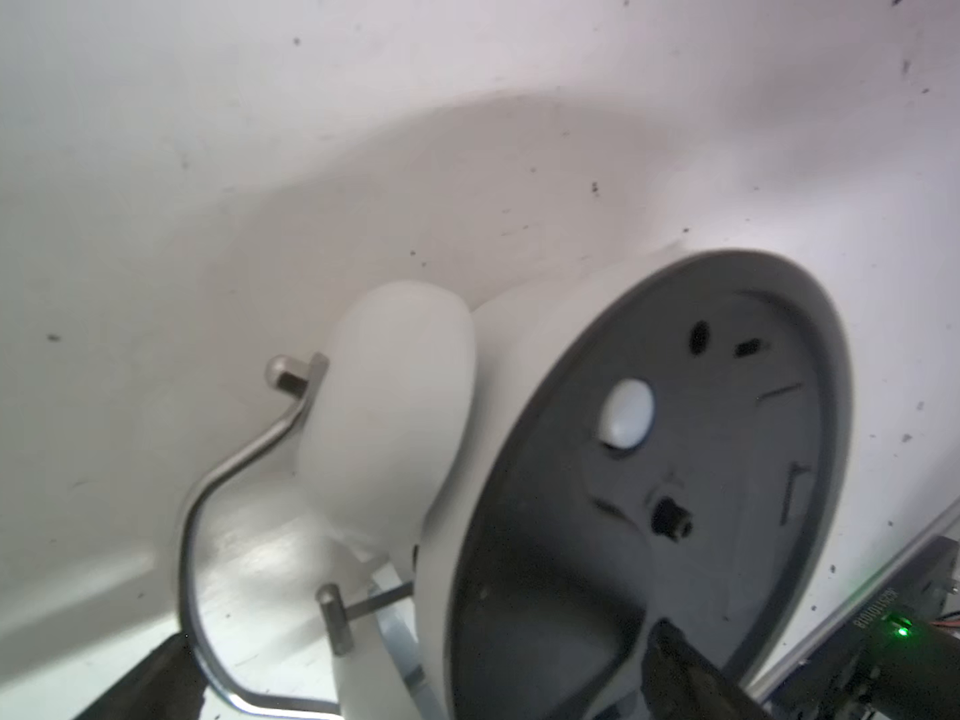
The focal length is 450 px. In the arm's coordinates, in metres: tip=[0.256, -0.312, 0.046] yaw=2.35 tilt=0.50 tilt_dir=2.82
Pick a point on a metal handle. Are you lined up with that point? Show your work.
Metal handle: pixel (277, 704)
Spot straight below the gripper: (367, 558)
Offset right in the picture: about -0.027 m
Offset up in the picture: about -0.036 m
Picture right, in the arm's axes = (cos(yaw), sin(yaw)) = (cos(2.35), sin(2.35)) = (-0.703, 0.711)
Picture up, in the arm's axes = (-sin(yaw), cos(yaw)) = (-0.711, -0.703)
Move = offset right * picture right + offset up * picture up = -0.027 * (-0.703, 0.711) + (-0.036) * (-0.711, -0.703) = (0.045, 0.006) m
Goal = tip + move = (0.256, -0.312) + (0.045, 0.006) = (0.301, -0.306) m
Distance to move = sqrt(0.045^2 + 0.006^2) = 0.045 m
Lined up (within 0.02 m)? 0.045 >= 0.02, so no
